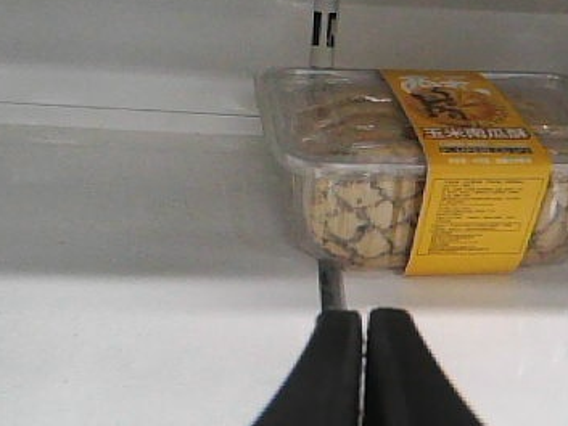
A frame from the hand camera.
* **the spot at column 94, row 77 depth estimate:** 66 cm
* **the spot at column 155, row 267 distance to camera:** 50 cm
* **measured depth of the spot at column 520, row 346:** 44 cm
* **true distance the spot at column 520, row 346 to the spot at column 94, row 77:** 40 cm
